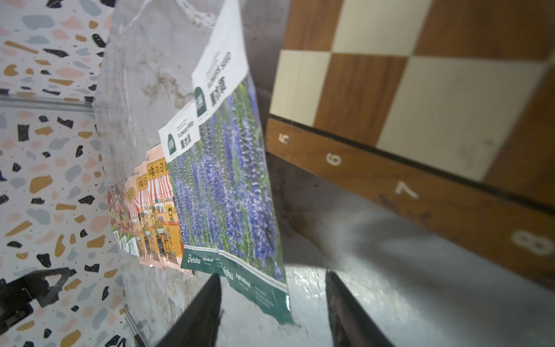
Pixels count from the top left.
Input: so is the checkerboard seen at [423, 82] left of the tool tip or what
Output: no
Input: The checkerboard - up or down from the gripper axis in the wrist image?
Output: up
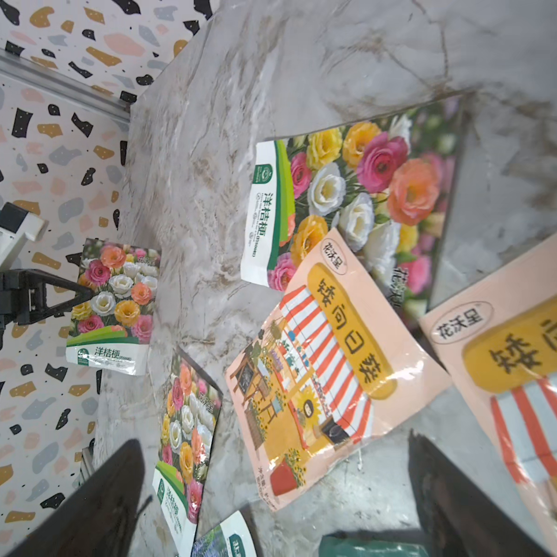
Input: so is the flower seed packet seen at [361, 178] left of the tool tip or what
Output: no
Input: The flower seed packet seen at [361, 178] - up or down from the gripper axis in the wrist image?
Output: up
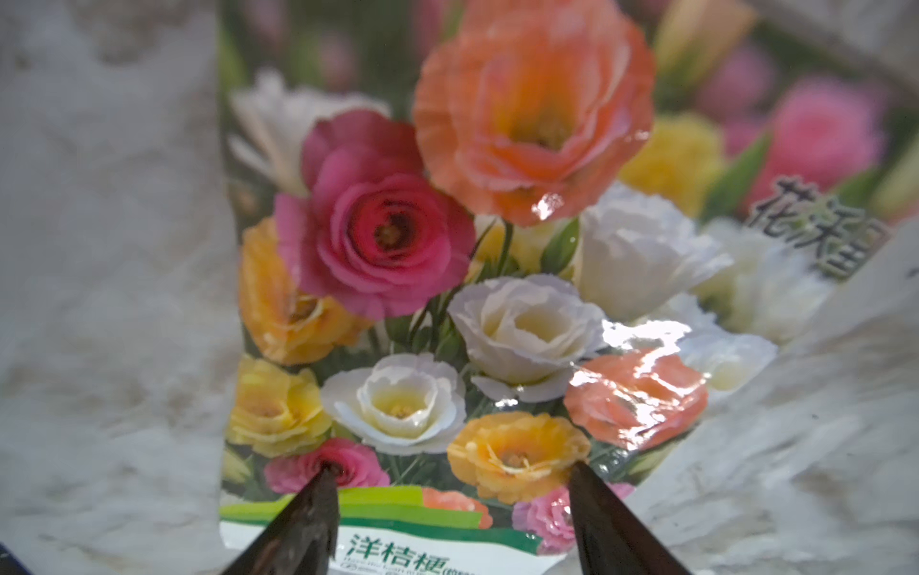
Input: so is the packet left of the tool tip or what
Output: no
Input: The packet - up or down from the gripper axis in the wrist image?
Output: up
